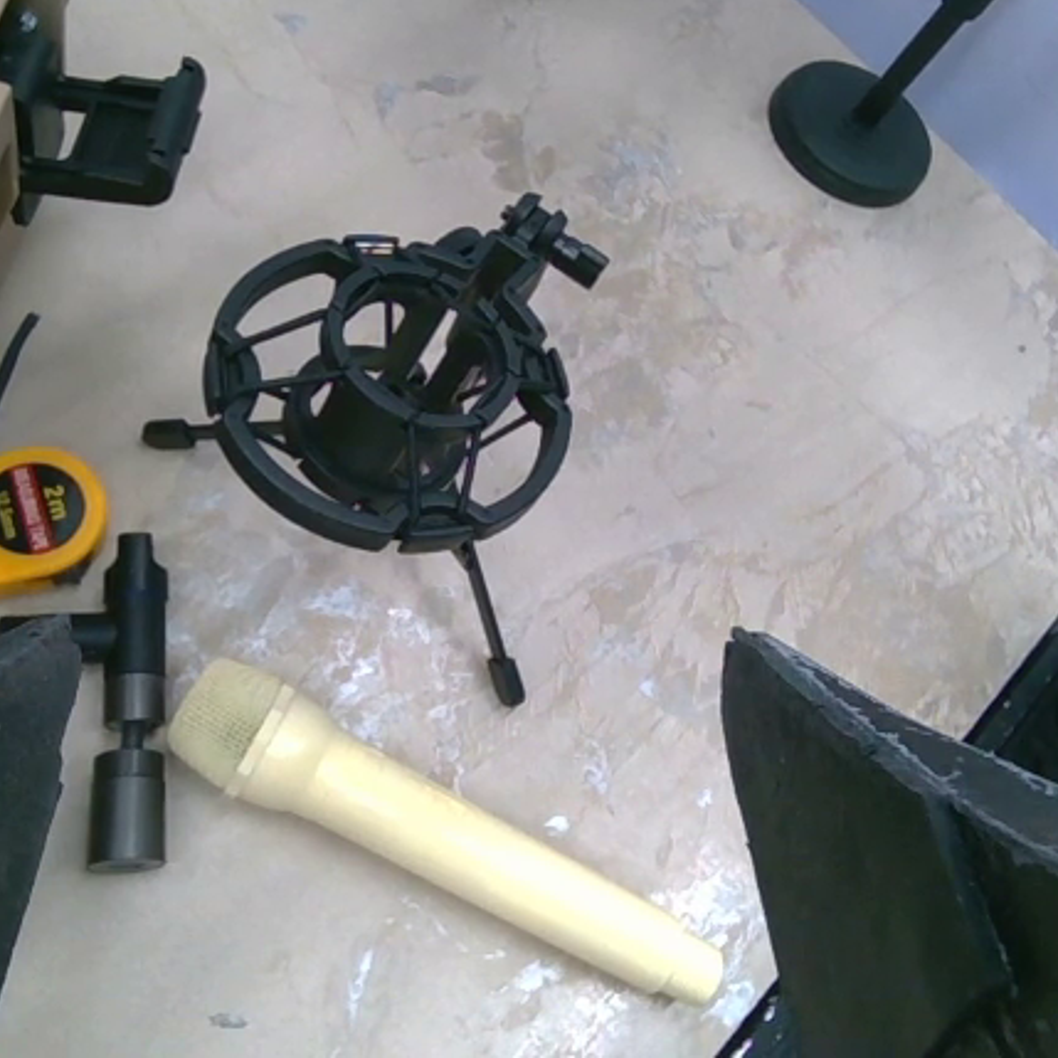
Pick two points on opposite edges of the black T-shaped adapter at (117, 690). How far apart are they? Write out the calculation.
True size ≈ 12.5 cm
Edge pixels: (115, 869), (119, 539)
Size in pixels = √((119 - 115)² + (869 - 539)²) = 330 px
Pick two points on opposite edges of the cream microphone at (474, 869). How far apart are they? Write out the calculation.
True size ≈ 23.0 cm
Edge pixels: (186, 696), (695, 1002)
Size in pixels = √((695 - 186)² + (1002 - 696)²) = 594 px
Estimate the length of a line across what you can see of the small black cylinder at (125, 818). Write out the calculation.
True size ≈ 4.2 cm
Edge pixels: (125, 750), (125, 871)
Size in pixels = 871 - 750 = 121 px
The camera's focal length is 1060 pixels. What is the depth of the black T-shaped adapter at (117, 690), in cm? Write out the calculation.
Depth = focal length × true size / size in pixels = 1060 × 12.5 / 330 = 40.2 cm
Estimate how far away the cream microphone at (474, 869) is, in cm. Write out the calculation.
Depth = focal length × true size / size in pixels = 1060 × 23.0 / 594 = 41.0 cm
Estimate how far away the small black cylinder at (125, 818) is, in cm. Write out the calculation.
Depth = focal length × true size / size in pixels = 1060 × 4.2 / 121 = 36.8 cm
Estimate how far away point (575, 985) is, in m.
0.42
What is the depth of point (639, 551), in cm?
51.3
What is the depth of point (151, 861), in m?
0.38
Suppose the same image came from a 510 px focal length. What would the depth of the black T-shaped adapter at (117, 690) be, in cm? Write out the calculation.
Depth = focal length × true size / size in pixels = 510 × 12.5 / 330 = 19.3 cm
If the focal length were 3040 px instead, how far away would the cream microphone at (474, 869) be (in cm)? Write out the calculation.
Depth = focal length × true size / size in pixels = 3040 × 23.0 / 594 = 117.7 cm
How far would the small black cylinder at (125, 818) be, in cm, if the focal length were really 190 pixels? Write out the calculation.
Depth = focal length × true size / size in pixels = 190 × 4.2 / 121 = 6.6 cm
